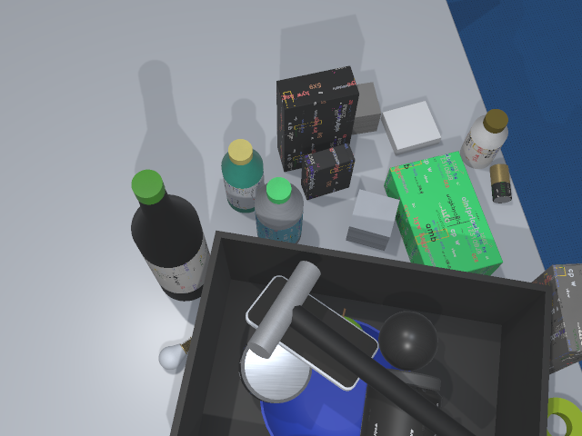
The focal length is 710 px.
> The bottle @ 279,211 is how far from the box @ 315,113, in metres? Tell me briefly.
The distance from the box @ 315,113 to the bottle @ 279,211 is 0.130 m.
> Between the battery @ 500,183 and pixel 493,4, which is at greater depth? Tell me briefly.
Of the two, the battery @ 500,183 and pixel 493,4, the farther is pixel 493,4.
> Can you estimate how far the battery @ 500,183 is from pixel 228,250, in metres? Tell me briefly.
The 3D distance between pixel 228,250 and the battery @ 500,183 comes to 0.403 m.
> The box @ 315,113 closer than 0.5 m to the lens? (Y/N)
N
